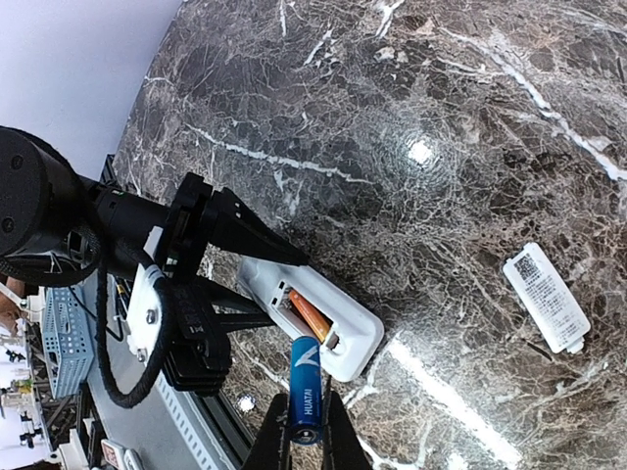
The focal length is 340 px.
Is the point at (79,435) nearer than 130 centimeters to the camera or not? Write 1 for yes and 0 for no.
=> 1
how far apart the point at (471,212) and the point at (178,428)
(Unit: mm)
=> 399 millimeters
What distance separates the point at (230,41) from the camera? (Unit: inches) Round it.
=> 14 inches
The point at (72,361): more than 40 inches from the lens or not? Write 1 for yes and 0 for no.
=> 0
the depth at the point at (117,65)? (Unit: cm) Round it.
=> 51 centimeters
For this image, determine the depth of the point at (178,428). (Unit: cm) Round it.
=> 35 centimeters
